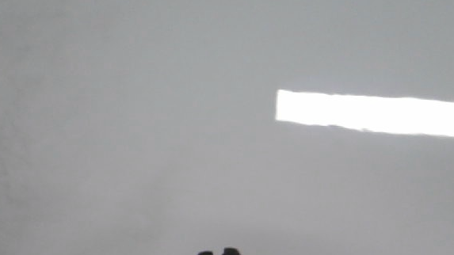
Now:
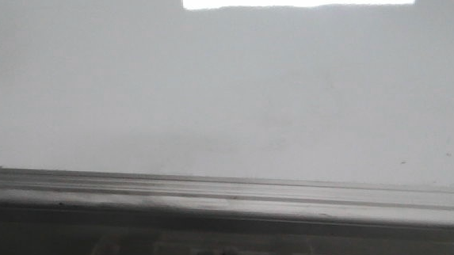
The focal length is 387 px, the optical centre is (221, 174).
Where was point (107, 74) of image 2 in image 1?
hidden
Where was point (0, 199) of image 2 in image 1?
out of view
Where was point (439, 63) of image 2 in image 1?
out of view
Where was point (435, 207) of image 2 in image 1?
out of view
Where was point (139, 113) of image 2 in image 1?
out of view
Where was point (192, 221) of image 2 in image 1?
out of view
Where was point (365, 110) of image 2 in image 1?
out of view
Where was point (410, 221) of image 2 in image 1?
out of view
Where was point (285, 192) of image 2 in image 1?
out of view
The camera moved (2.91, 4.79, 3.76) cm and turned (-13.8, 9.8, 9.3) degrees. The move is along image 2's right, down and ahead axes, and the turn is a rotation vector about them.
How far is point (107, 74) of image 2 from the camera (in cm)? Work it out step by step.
Same point in image 1: hidden, so can't triangulate
Depth ≈ 21.7 cm
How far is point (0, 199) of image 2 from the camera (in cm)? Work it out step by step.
Same point in image 1: out of view, so can't triangulate
Depth ≈ 21.4 cm
